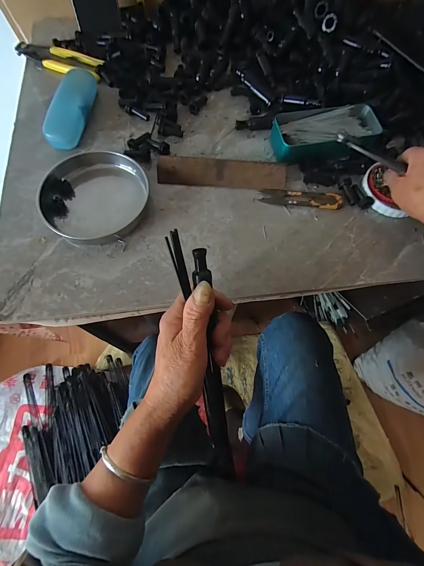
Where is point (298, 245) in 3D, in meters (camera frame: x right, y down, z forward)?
(0.116, -0.051, 0.381)

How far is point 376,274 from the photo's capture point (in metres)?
0.369

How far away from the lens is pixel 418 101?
46.9 cm

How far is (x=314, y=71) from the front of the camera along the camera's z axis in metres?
0.490

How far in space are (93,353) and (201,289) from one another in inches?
39.25

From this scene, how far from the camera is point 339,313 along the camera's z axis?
110.0cm

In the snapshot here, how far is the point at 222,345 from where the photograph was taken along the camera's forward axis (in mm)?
288

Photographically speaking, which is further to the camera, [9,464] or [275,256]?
[9,464]

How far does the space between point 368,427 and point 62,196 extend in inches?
46.78

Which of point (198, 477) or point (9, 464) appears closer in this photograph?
point (198, 477)

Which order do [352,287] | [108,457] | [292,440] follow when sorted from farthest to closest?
[292,440] > [352,287] > [108,457]

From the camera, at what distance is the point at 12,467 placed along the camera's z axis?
3.156ft

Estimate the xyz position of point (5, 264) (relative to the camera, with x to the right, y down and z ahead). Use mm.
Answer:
(-262, -24, 361)

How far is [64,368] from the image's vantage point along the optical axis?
3.421ft

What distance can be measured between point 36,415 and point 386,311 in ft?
4.099

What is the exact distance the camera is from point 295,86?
1.630 feet

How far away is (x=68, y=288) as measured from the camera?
1.154ft

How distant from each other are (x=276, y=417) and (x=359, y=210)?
36.3cm

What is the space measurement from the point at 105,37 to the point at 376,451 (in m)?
1.393

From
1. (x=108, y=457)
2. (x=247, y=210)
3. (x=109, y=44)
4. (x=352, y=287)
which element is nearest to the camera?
(x=108, y=457)

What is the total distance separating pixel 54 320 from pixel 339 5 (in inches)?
29.25

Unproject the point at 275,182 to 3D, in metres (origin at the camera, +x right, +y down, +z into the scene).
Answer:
(0.091, -0.145, 0.410)

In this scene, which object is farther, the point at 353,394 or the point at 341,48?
the point at 353,394
